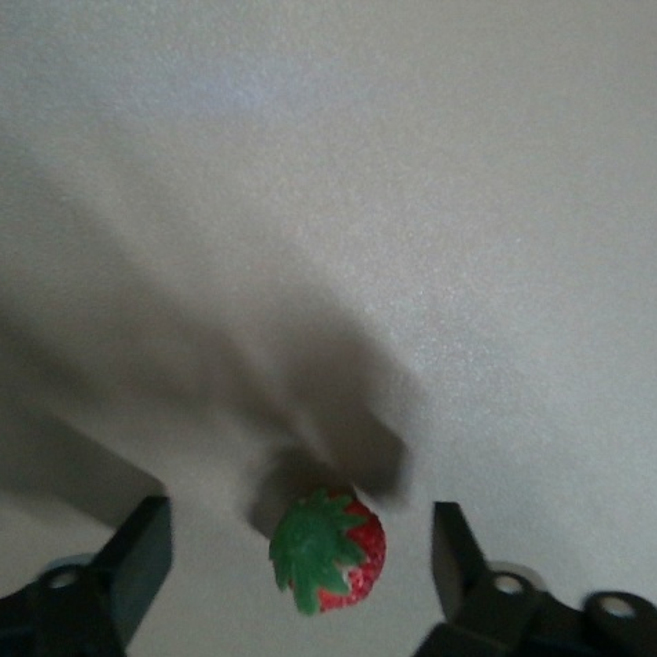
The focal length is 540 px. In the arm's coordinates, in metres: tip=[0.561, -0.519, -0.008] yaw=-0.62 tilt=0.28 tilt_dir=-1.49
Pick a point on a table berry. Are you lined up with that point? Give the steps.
Table berry: at (329, 551)
Where the gripper would land: (302, 539)
Error right in the image ≈ 0.004 m
Error up in the image ≈ 0.017 m, after correcting for the viewing angle (in raw pixels, the point is below the landing spot)
Image right, in the arm's axes = (cos(yaw), sin(yaw)) = (cos(-0.62), sin(-0.62)) = (0.814, -0.581)
Image up, in the arm's axes = (-sin(yaw), cos(yaw)) = (0.581, 0.814)
Move = error right × image right + error up × image up = 0.004 × (0.814, -0.581) + 0.017 × (0.581, 0.814) = (0.013, 0.012) m
Goal = tip + move = (0.561, -0.519) + (0.013, 0.012) = (0.574, -0.507) m
Length of the move = √(0.013² + 0.012²) = 0.018 m
Lined up (within 0.02 m)? 0.018 < 0.02, so yes
